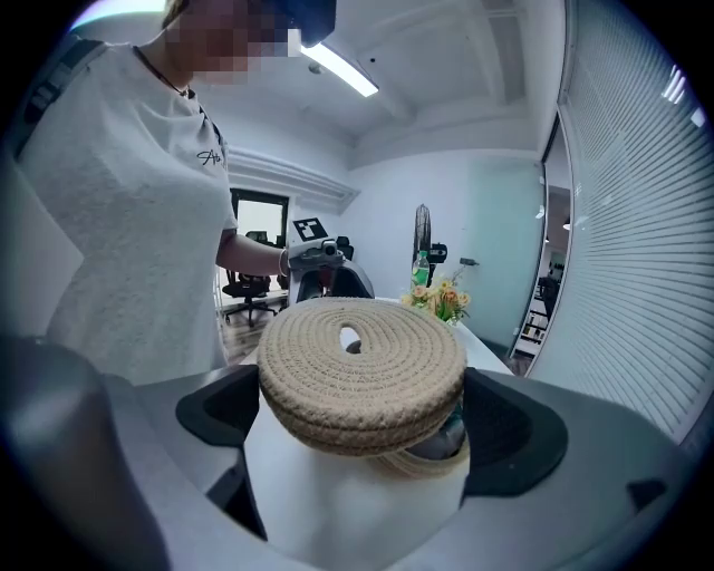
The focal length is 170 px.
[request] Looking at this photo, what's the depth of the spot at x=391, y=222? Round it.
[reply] about 2.49 m
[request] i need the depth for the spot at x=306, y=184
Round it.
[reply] about 2.50 m
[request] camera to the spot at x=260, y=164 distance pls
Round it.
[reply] about 1.74 m
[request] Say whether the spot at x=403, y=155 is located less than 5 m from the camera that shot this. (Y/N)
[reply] Y
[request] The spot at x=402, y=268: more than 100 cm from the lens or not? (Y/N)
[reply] Y
